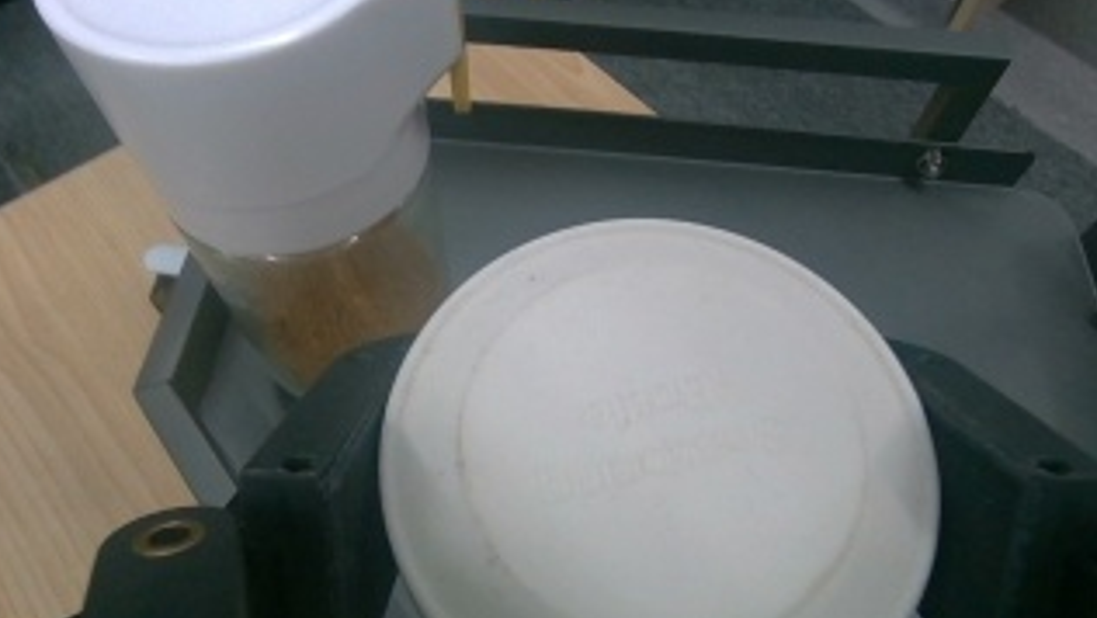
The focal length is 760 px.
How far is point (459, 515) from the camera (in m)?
0.076
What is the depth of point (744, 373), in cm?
8.4
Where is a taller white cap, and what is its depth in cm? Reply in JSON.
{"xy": [258, 32], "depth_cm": 11.6}
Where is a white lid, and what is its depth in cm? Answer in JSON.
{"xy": [657, 470], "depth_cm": 7.8}
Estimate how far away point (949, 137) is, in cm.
26.8
